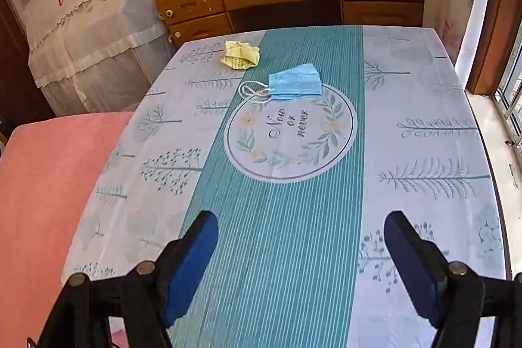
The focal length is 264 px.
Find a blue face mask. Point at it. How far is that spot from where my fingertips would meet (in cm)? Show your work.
Where the fingertips would meet: at (302, 215), depth ≈ 12.9 cm
Blue face mask: at (293, 81), depth ≈ 42.5 cm
Ahead = object depth - fingertip depth = 42.5 - 12.9 = 29.6 cm
Right of the fingertips ≈ -1.3 cm
Down from the fingertips ≈ -13.7 cm
Straight-line distance = √(ahead² + right² + down²) = √(29.6² + (-1.3)² + (-13.7)²) = 32.6 cm
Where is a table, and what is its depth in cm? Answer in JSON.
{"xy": [420, 148], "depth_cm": 33.2}
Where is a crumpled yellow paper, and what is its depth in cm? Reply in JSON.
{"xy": [240, 55], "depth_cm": 48.2}
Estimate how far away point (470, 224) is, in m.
0.255
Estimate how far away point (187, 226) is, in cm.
31.1
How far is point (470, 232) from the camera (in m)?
0.250
